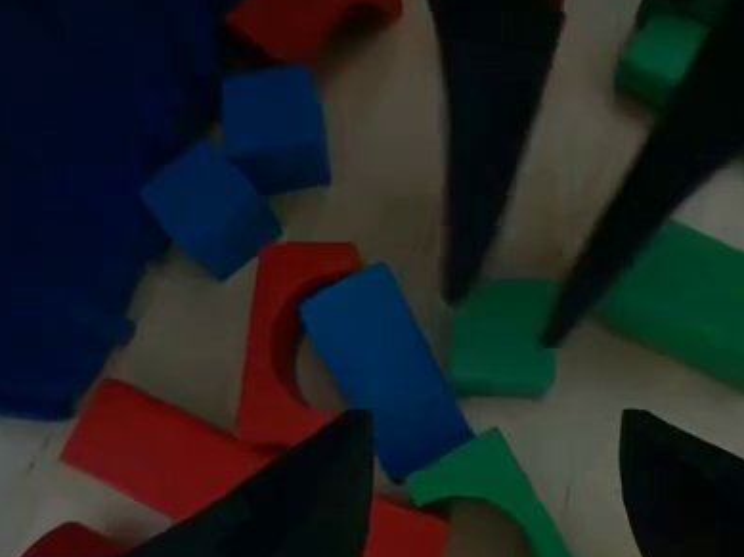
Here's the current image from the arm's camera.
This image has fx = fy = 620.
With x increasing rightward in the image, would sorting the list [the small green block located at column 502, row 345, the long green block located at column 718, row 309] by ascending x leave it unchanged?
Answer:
yes
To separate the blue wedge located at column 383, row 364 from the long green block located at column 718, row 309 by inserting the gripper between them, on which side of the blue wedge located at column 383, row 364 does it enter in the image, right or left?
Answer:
right
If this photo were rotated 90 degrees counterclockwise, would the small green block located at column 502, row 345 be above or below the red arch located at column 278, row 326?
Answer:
above
